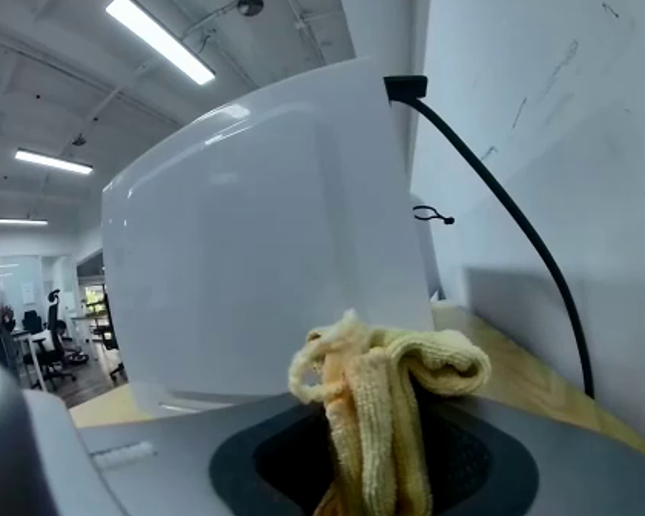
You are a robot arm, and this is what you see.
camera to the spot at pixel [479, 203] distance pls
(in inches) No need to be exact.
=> 12
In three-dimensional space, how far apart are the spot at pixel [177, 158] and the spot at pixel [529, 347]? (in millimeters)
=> 388
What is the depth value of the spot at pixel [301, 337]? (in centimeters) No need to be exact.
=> 13
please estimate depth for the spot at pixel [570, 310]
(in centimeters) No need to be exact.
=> 10
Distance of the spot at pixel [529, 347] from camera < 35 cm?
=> yep
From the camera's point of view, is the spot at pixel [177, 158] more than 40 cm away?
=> nope
